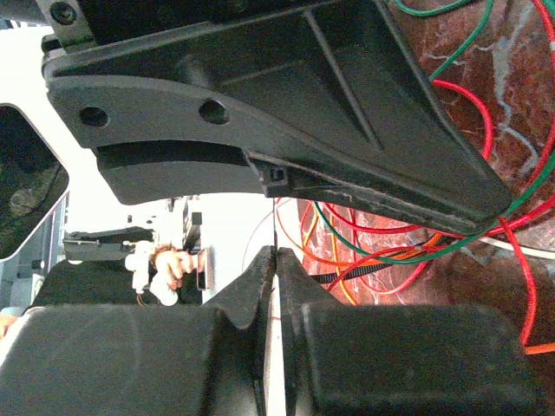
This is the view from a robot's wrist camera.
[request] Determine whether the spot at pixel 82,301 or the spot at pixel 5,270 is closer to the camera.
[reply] the spot at pixel 82,301
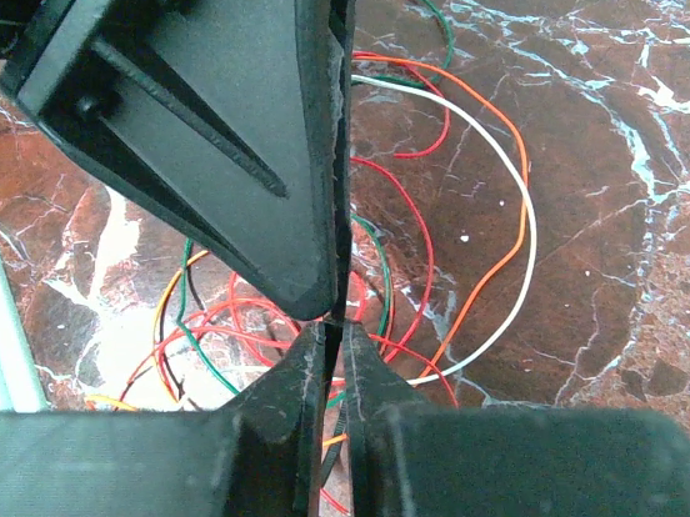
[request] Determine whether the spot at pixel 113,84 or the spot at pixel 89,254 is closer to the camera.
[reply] the spot at pixel 113,84
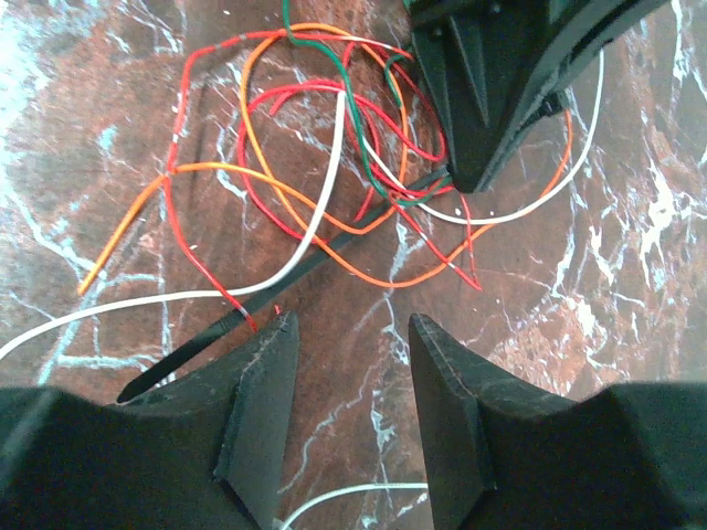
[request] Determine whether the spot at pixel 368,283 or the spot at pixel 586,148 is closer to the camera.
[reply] the spot at pixel 368,283
